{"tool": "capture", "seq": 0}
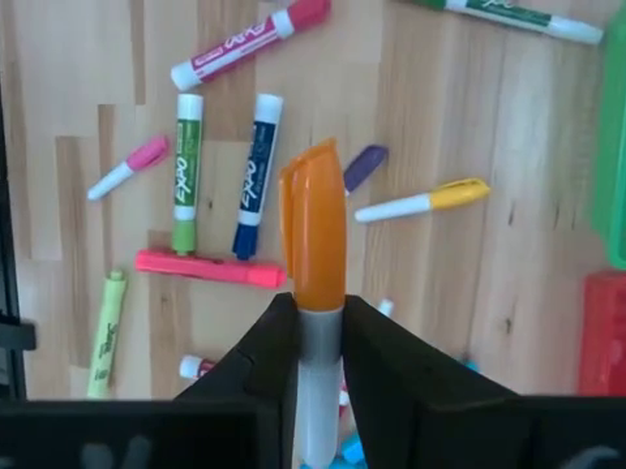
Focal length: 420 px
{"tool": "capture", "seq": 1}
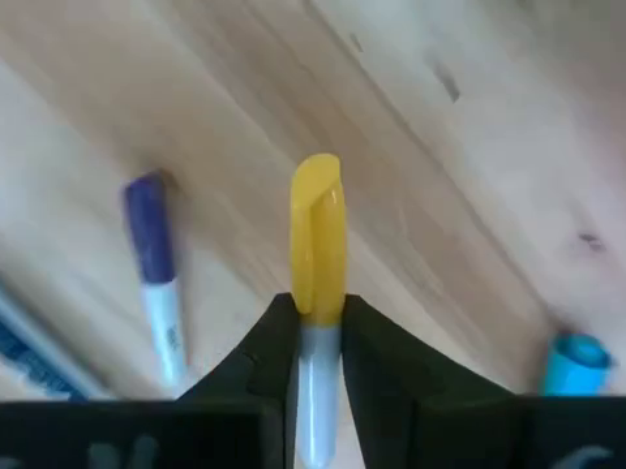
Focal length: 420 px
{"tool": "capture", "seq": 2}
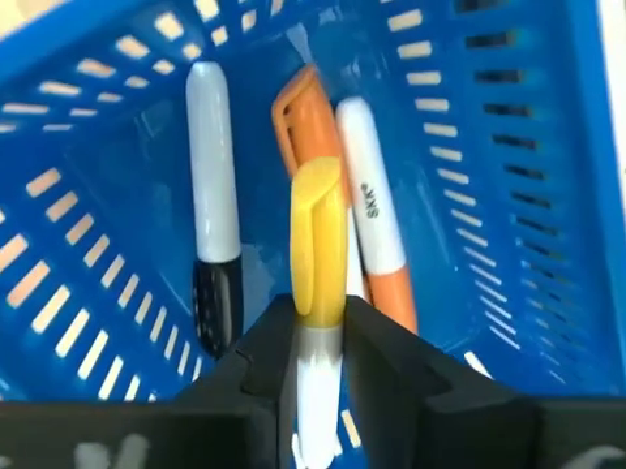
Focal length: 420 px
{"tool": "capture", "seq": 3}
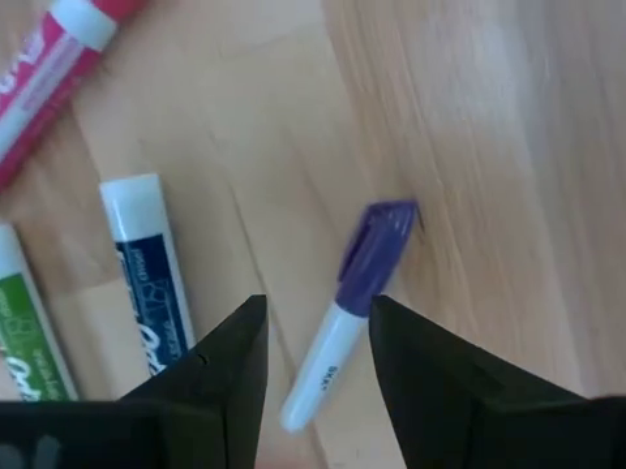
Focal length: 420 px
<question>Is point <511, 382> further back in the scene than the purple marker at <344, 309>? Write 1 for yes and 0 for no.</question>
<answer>0</answer>
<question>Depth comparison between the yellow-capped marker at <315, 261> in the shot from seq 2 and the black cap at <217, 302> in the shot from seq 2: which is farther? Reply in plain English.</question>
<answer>The black cap.</answer>
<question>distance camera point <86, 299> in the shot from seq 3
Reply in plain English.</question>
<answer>14.9cm from the camera.</answer>
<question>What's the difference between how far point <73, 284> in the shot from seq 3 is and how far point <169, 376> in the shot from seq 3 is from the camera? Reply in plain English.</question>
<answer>8.6cm farther.</answer>
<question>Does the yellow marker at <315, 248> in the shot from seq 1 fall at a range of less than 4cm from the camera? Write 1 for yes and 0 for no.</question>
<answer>0</answer>
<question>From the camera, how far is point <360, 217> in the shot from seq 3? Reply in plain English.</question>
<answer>Looks like 13.3cm.</answer>
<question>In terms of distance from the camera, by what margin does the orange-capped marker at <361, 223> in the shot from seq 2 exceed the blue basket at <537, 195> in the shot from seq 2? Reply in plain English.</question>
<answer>It's 2.8cm farther away.</answer>
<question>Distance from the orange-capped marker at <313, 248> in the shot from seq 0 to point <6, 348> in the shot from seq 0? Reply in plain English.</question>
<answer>About 42.4cm apart.</answer>
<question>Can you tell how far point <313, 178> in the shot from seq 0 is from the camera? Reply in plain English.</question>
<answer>Somewhere near 9.0cm.</answer>
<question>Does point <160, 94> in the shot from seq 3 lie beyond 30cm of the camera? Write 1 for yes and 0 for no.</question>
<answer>0</answer>
